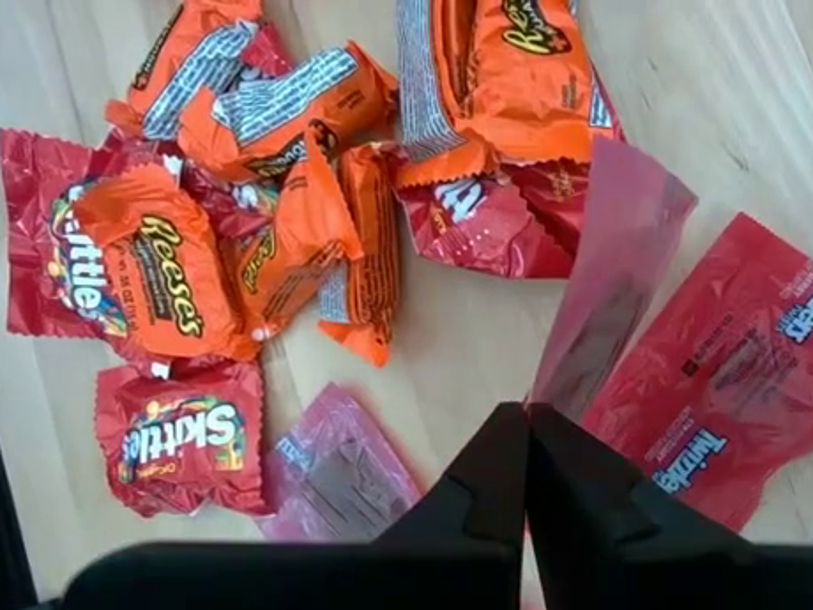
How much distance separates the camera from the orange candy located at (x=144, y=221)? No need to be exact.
20cm
